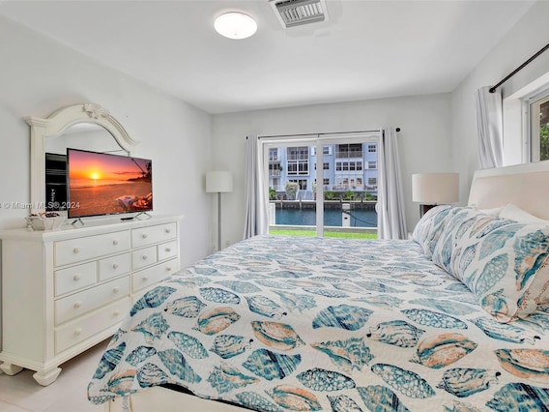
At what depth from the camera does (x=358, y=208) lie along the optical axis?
4523mm

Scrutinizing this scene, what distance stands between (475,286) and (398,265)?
0.63 metres

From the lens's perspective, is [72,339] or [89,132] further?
[89,132]

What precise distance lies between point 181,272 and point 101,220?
1593 mm

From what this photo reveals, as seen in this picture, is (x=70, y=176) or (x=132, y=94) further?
(x=132, y=94)

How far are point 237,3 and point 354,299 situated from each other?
203 cm

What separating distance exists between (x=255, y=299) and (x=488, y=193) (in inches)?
78.2

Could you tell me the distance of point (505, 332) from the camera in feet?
3.49

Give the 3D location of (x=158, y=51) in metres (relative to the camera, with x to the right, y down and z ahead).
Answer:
(-1.06, -1.41, 2.72)

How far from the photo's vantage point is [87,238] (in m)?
2.27

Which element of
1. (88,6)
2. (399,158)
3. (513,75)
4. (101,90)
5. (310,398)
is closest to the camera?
(310,398)

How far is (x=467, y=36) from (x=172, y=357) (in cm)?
319

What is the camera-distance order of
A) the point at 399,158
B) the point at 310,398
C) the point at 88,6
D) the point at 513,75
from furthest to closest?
1. the point at 399,158
2. the point at 513,75
3. the point at 88,6
4. the point at 310,398

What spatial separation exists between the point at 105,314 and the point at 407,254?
2.42m

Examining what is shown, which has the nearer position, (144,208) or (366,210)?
(144,208)

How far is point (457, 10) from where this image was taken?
221 cm

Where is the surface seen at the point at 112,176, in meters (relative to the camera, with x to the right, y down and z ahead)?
(-1.59, -0.29, 2.92)

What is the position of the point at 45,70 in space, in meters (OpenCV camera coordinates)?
(-1.88, -1.12, 2.43)

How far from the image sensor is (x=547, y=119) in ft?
7.66

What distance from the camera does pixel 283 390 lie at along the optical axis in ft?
3.92

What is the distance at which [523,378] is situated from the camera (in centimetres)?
98

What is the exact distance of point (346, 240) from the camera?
9.39ft

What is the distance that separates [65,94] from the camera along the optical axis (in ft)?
8.48
